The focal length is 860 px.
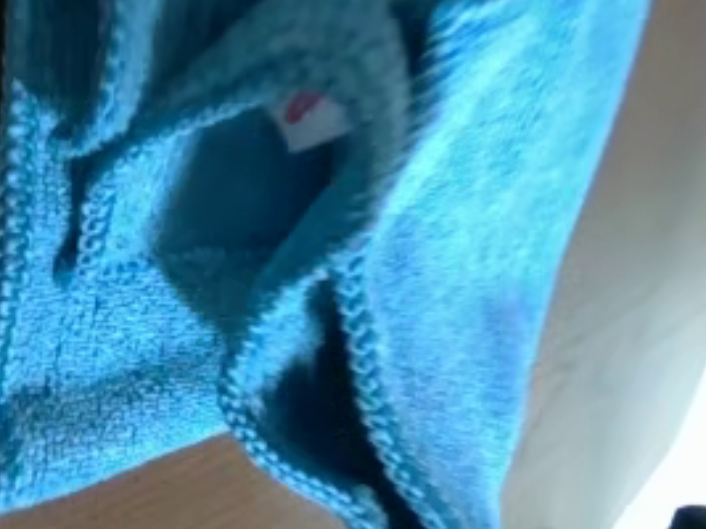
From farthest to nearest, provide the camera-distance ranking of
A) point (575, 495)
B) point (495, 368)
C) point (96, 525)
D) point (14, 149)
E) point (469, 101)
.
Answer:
point (575, 495), point (495, 368), point (96, 525), point (469, 101), point (14, 149)

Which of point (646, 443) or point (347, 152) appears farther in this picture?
point (646, 443)

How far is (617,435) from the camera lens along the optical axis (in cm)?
65.3

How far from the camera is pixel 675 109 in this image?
44.0 centimetres

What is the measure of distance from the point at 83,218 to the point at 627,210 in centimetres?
36.1

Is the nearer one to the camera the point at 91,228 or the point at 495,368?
the point at 91,228

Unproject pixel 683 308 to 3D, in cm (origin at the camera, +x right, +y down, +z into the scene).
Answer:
(24.9, 3.3, 69.0)

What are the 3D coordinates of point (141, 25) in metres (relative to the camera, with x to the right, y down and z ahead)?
(-0.026, -0.029, 0.100)

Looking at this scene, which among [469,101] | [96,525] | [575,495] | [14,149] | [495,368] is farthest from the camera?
[575,495]

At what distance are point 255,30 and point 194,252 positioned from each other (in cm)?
4.3

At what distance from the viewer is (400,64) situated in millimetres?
111

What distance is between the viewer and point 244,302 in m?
0.13

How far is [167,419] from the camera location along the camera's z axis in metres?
0.14

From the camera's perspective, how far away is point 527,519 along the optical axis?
0.51 meters

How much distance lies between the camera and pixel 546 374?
1.368 ft

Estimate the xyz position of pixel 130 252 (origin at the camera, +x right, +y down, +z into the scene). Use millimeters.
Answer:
(-34, -2, 127)

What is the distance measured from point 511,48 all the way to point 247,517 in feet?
0.45

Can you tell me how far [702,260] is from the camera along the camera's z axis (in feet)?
2.22

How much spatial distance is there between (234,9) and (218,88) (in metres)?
0.01

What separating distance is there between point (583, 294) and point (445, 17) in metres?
0.33

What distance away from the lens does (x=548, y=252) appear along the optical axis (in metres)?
0.21

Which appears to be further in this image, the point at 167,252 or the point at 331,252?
the point at 167,252

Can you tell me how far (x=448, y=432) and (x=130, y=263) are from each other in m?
0.06
